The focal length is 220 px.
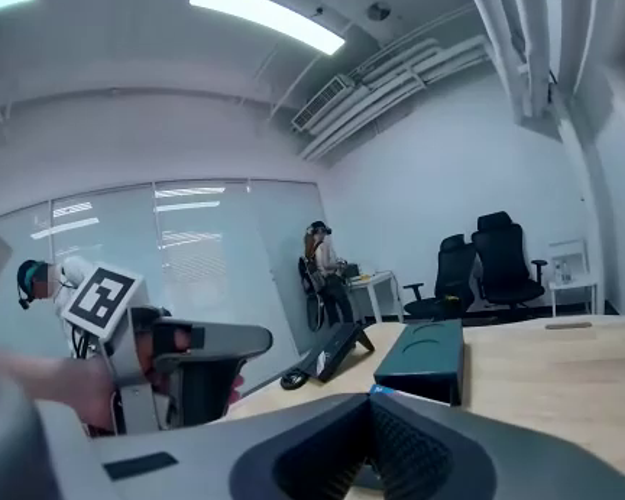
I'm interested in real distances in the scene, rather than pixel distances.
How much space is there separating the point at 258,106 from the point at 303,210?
1.798 m

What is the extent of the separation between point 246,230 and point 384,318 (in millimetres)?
2256

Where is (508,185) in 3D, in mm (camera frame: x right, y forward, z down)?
(1857, 1602, -731)

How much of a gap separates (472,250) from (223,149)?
3.183 meters

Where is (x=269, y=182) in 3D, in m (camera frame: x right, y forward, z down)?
(-0.602, 3.113, -0.929)

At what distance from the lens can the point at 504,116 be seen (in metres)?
1.544

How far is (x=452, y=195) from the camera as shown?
6.860 ft

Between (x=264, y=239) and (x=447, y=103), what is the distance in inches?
107.61

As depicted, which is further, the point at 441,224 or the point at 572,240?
the point at 441,224

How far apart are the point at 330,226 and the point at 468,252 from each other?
2.271 meters

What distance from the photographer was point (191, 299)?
89.07 inches

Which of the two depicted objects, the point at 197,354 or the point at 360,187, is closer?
the point at 197,354

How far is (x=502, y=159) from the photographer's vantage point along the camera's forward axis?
162.3cm

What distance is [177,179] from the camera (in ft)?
8.092

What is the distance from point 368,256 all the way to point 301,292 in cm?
108.6

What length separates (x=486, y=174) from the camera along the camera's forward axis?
5.798 ft

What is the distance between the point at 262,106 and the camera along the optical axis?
3.286 m

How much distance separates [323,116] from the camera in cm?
269.7

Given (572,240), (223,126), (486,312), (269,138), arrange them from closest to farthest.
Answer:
(572,240) < (486,312) < (223,126) < (269,138)

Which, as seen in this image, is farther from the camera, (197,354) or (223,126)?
(223,126)

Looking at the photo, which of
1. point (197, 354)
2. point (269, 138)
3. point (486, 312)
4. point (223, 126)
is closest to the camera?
point (197, 354)

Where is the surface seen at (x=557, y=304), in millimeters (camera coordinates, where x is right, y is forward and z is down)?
(2329, 1228, 439)

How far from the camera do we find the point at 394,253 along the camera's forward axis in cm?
276.6
